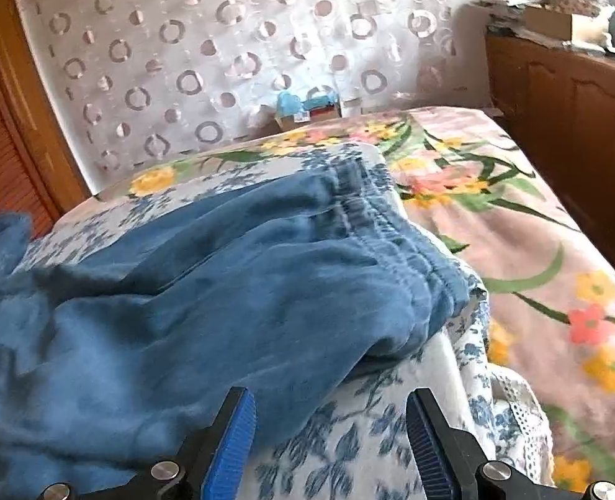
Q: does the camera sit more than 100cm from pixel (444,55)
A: yes
